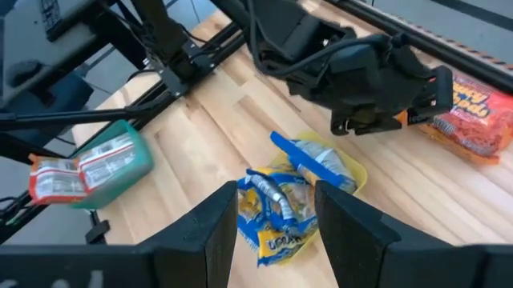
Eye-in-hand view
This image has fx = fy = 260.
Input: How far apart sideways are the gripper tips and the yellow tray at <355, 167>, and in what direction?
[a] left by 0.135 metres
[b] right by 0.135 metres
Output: b
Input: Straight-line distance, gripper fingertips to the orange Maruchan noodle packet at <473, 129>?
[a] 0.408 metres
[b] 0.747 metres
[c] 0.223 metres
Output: a
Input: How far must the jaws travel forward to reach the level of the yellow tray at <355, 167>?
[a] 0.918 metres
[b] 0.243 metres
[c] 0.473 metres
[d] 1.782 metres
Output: b
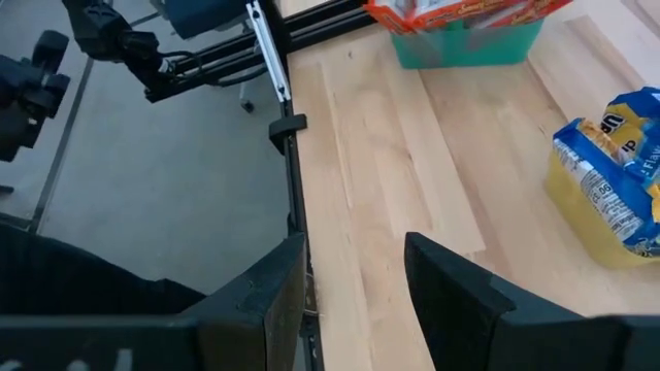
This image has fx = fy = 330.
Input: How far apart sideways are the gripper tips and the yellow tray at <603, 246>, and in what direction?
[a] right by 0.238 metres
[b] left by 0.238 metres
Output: a
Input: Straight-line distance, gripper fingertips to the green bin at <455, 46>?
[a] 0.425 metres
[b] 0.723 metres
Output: a
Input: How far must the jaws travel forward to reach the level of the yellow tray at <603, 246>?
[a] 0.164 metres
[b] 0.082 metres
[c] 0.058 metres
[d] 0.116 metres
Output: a
